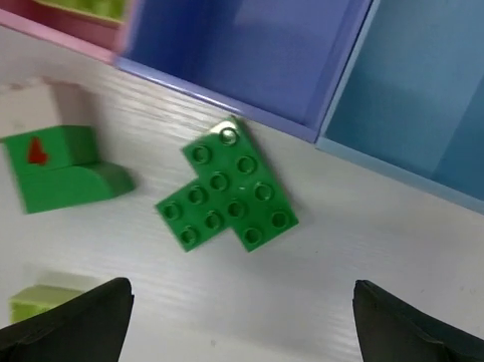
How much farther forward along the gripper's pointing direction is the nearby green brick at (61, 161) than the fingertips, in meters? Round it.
0.07 m
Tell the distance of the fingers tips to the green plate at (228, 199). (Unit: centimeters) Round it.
6 cm
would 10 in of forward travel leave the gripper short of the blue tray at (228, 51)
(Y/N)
N
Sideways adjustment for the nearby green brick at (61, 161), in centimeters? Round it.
left: 9 cm
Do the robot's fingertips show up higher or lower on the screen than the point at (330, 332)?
higher
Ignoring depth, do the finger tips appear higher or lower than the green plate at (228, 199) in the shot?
lower
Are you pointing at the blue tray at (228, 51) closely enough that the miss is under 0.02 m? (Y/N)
N
